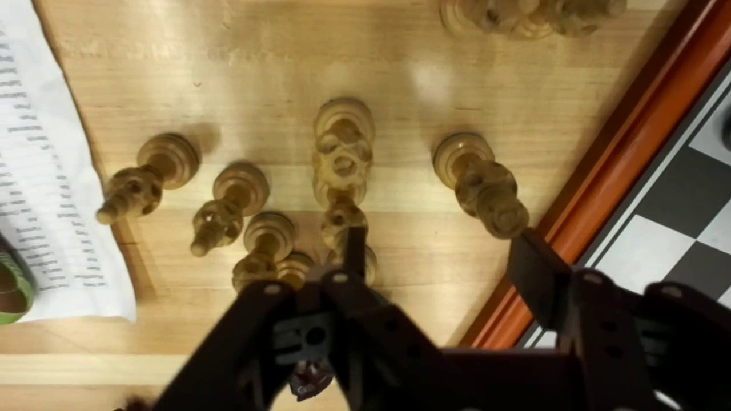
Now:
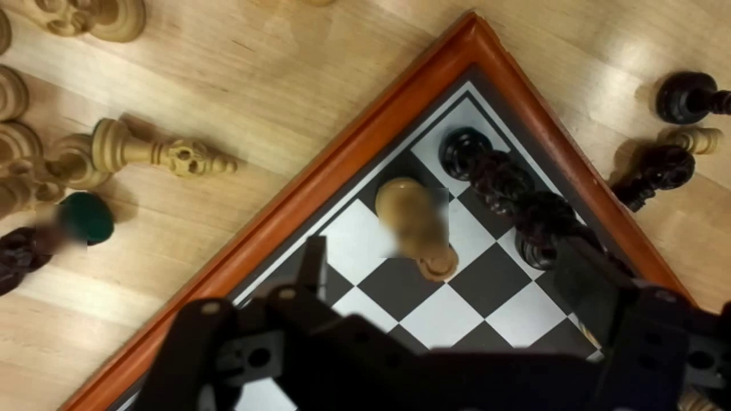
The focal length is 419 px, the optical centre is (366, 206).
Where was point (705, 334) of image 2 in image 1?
on the gripper
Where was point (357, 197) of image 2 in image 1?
[634, 213]
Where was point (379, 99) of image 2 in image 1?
[633, 104]
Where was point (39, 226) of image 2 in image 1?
hidden
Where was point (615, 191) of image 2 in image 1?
out of view
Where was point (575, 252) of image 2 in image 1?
on the gripper
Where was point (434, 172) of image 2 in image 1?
[719, 158]
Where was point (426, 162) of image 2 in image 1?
[707, 151]
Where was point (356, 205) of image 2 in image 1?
[633, 222]
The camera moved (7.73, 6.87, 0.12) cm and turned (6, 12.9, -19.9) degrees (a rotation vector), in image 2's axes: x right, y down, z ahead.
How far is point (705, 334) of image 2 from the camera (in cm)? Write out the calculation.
Match in image 1: it moves with the camera, so can't triangulate
Estimated depth: about 10.9 cm
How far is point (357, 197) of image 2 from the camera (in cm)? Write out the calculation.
Match in image 1: (634, 213)
Lens distortion: small
Corrected for the turn = (634, 213) rotated by (-6, -12.9, 19.9) degrees = (498, 321)
Parallax in x = 498 - 357 = 141 px
Pixels from centre = 498 - 366 = 132 px
Depth = (focal length * move right - pixels from centre * move ahead) / parallax = (419 * 7.73 - 132 * 0.12) / 141 = (3238.87 - 15.84) / 141 = 3223.03 / 141 = 22.9 cm
